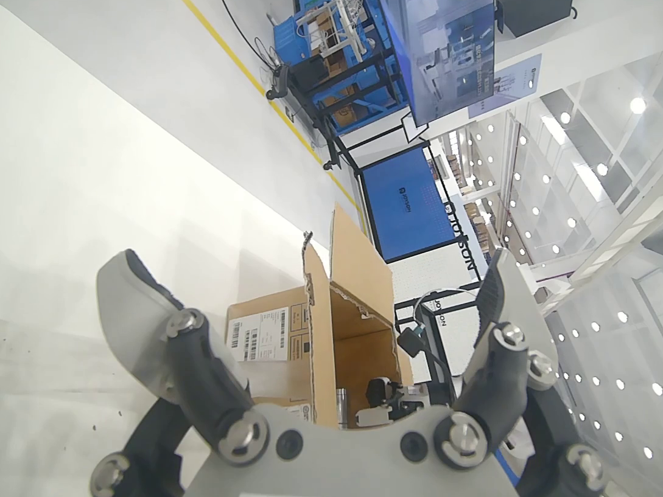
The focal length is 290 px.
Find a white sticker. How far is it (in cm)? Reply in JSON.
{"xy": [260, 336], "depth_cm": 34.9}
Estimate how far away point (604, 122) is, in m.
4.013
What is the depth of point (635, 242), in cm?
421.1
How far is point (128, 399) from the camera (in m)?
0.258
